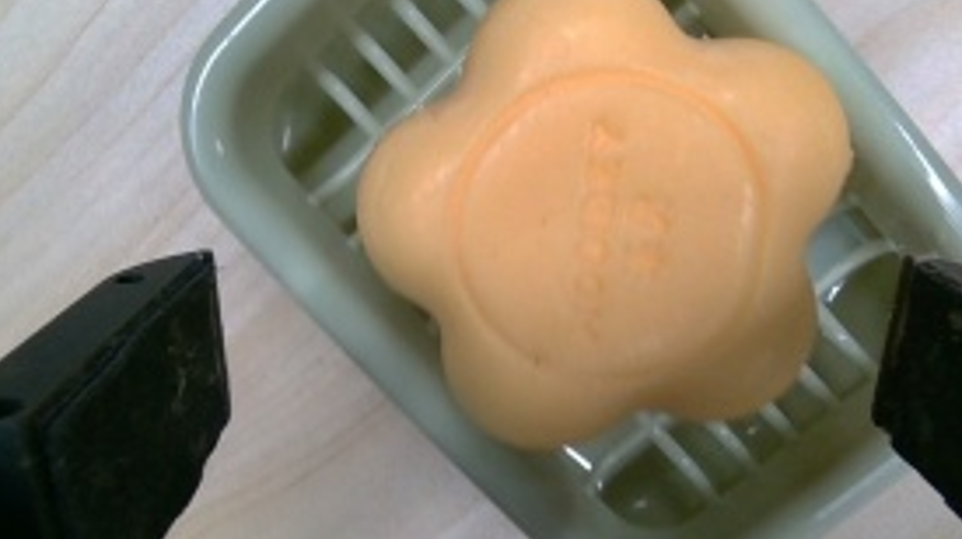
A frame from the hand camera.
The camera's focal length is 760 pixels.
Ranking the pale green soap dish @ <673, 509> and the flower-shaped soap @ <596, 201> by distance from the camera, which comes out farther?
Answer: pale green soap dish
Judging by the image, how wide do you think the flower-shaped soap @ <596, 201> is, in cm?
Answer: 6.0
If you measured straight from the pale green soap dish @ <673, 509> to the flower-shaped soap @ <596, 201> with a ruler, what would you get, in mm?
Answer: 73
